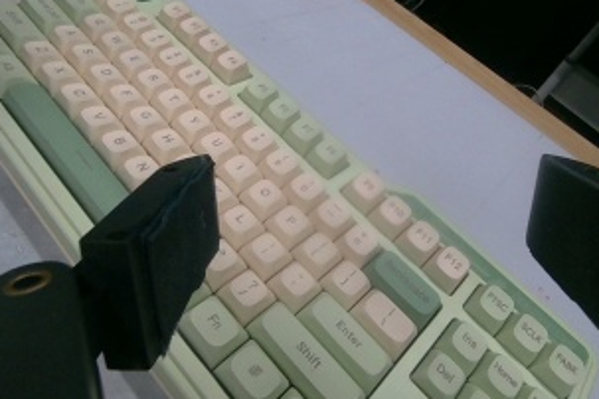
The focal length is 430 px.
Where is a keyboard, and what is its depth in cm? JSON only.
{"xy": [352, 309], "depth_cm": 18.6}
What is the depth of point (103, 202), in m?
0.178
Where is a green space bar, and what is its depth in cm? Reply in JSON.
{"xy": [91, 182], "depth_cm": 18.2}
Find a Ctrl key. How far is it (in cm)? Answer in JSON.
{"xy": [252, 378], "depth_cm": 15.1}
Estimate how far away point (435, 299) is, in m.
0.193
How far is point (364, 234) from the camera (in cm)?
20.5
